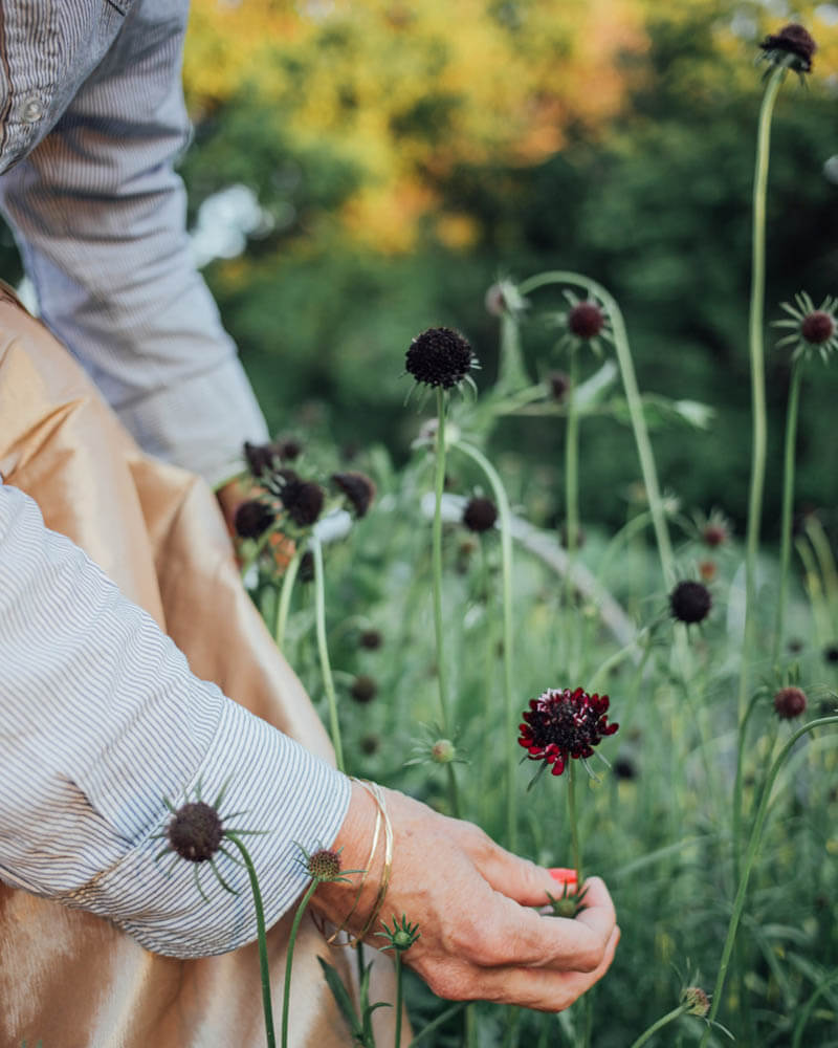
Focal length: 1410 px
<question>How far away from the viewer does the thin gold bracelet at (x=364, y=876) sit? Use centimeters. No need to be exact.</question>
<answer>49</answer>
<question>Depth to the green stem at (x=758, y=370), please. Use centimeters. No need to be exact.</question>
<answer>67</answer>
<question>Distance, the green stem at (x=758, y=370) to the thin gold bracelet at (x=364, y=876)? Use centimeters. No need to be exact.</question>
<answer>32</answer>
